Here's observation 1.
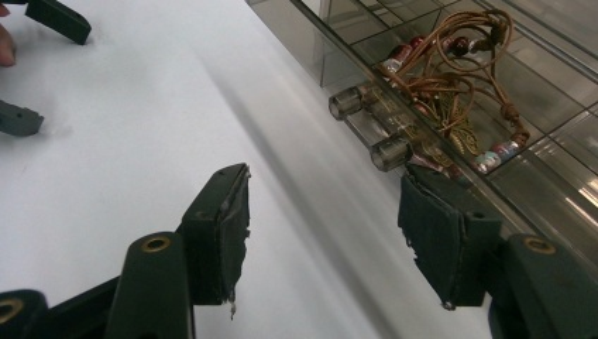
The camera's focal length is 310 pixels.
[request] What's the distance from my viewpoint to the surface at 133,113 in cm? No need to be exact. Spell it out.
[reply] twenty-two centimetres
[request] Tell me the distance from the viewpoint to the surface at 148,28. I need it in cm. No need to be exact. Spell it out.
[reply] twenty-seven centimetres
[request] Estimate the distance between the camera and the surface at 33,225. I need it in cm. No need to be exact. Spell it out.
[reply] seventeen centimetres
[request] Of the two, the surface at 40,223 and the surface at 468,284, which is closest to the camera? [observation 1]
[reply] the surface at 468,284
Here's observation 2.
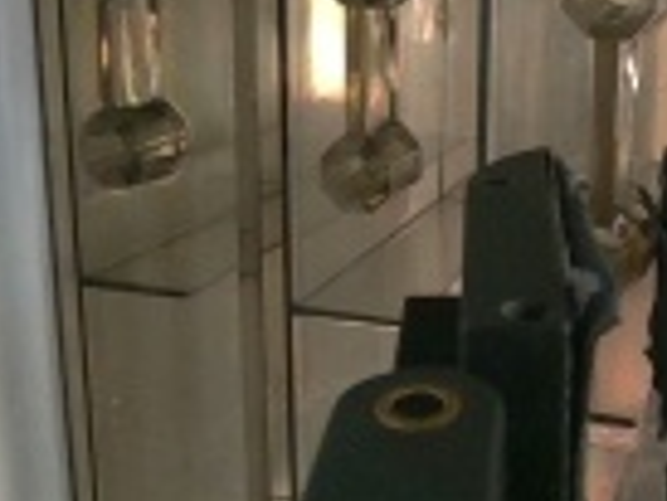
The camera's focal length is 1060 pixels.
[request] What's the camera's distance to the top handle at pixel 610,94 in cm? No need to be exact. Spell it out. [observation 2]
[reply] eleven centimetres
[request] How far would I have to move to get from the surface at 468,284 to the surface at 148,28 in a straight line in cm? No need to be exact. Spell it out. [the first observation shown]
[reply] thirty centimetres
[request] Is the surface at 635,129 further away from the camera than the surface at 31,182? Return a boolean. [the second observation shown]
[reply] false
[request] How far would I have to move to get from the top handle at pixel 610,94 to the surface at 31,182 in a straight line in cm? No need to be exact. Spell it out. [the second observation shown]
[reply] nine centimetres
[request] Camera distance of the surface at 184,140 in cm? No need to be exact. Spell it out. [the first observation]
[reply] twenty-one centimetres
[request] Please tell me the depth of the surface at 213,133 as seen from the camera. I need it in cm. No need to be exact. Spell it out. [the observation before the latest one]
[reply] twenty-one centimetres
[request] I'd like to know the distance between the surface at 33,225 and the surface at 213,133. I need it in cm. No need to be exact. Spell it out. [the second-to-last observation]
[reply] twelve centimetres
